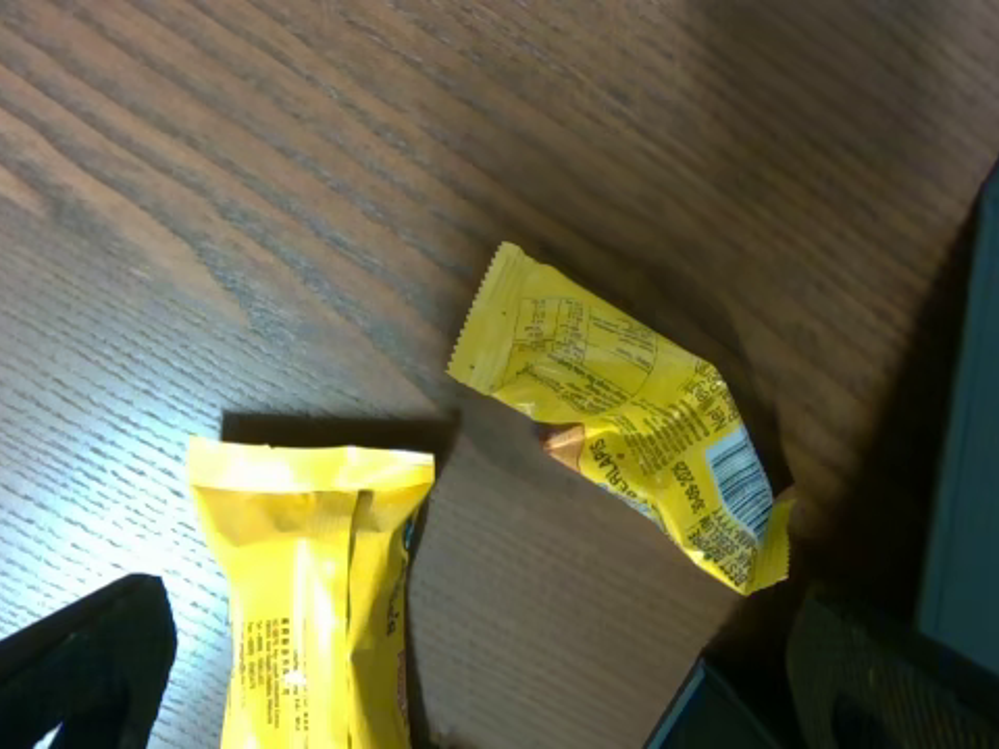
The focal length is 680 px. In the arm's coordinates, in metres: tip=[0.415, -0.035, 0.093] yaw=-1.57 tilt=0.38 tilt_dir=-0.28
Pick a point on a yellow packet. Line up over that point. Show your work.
Yellow packet: pixel (558, 354)
Where the gripper would land: (437, 471)
Gap right in the image ≈ 0.028 m
Gap up in the image ≈ 0.033 m
Image right, in the arm's axes = (cos(yaw), sin(yaw)) = (cos(-1.57), sin(-1.57)) = (0.001, -1.000)
Image up, in the arm's axes = (-sin(yaw), cos(yaw)) = (1.000, 0.001)
Move = gap right * image right + gap up * image up = 0.028 * (0.001, -1.000) + 0.033 * (1.000, 0.001) = (0.033, -0.028) m
New position = tip + move = (0.415, -0.035) + (0.033, -0.028) = (0.448, -0.063) m
Distance to move = sqrt(0.033^2 + (-0.028)^2) = 0.043 m
Already lined up (within 0.02 m)? 0.043 >= 0.02, so no
